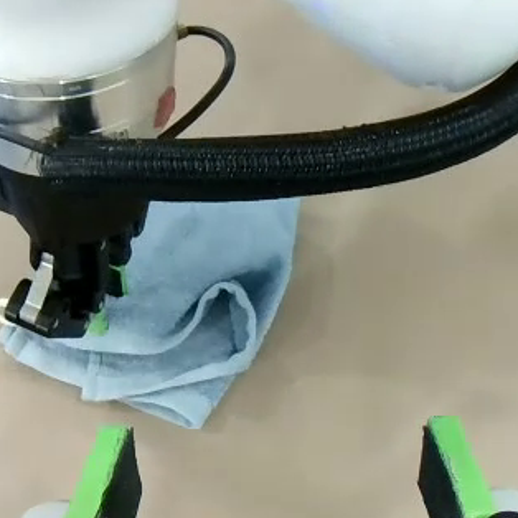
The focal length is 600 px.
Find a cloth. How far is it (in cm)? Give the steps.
Location: (208, 271)
Edge pixels: (82, 394), (296, 216)
Size in the image = √((296 − 82)² + (394 − 216)²) = 278 px
True size ≈ 20.4 cm
Distance = focal length × true size / size in the image = 600 × 20.4 / 278 = 44.0 cm
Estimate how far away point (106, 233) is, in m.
0.270
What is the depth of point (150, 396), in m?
0.398
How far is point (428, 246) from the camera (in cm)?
46.0
